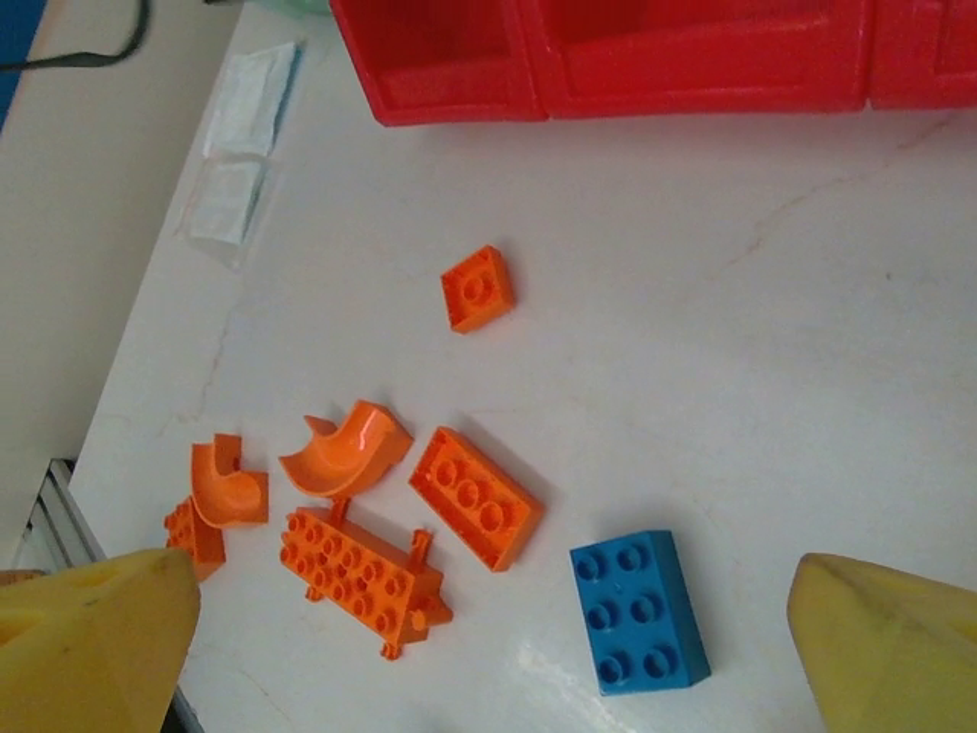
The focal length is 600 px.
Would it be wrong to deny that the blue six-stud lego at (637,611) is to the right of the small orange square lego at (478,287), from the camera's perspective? yes
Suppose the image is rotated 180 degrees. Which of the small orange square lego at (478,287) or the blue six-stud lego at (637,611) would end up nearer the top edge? the blue six-stud lego
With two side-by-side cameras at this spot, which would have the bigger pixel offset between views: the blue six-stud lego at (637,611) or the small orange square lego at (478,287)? the blue six-stud lego
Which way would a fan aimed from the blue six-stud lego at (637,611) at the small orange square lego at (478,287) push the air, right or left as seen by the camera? left
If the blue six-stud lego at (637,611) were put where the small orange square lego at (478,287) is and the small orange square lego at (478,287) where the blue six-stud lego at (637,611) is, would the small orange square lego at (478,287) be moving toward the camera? yes
